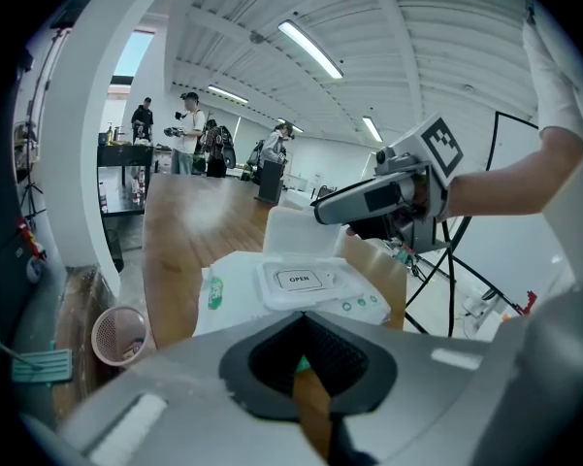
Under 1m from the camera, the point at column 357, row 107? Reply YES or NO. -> NO
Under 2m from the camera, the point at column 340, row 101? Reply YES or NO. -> NO
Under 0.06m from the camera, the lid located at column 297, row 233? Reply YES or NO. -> NO
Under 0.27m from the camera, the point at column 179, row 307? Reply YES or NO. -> YES
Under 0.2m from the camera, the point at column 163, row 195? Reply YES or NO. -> NO
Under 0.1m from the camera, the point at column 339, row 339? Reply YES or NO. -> YES
